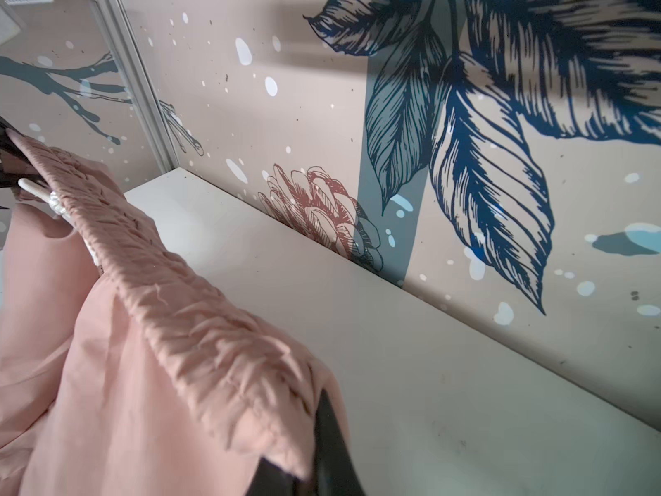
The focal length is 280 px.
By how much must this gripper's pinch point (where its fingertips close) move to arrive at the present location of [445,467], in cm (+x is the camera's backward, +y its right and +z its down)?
(-15.2, 10.5, 12.4)

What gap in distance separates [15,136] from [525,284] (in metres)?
0.48

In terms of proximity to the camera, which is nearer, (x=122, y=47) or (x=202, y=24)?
(x=202, y=24)

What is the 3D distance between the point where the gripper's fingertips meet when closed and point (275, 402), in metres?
0.02

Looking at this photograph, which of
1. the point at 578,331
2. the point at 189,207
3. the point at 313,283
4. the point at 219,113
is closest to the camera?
the point at 578,331

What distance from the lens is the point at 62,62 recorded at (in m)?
0.47

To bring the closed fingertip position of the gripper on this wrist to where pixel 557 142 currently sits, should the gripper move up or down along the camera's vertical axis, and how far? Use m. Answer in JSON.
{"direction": "up", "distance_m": 0.126}

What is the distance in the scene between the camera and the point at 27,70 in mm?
442

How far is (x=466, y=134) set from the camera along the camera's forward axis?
0.27m

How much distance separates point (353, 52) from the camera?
0.952 ft

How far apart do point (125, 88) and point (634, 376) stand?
2.913ft

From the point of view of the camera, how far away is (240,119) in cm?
45.1

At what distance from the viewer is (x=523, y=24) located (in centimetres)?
20.9

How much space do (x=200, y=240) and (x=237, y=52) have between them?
0.906 feet

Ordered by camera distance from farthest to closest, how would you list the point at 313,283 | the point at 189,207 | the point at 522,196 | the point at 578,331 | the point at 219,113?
the point at 189,207, the point at 219,113, the point at 313,283, the point at 578,331, the point at 522,196

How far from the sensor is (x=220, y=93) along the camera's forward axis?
1.476ft

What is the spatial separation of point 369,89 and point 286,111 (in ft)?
0.44

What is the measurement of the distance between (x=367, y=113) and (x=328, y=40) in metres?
0.08

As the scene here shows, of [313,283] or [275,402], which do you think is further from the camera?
[313,283]

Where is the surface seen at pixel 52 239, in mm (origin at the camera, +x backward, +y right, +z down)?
(-190, -209, -6)

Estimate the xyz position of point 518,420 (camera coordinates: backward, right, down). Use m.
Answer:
(-0.273, 0.169, 0.147)

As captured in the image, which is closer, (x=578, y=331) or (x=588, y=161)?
(x=588, y=161)

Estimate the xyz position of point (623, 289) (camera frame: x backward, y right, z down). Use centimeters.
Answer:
(-25.4, 24.0, 3.2)

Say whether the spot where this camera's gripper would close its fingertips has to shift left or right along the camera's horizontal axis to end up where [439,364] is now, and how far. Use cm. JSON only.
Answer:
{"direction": "right", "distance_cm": 12.4}

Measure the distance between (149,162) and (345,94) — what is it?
1.899ft

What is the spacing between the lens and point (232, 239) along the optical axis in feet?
1.50

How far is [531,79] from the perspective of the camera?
0.22 meters
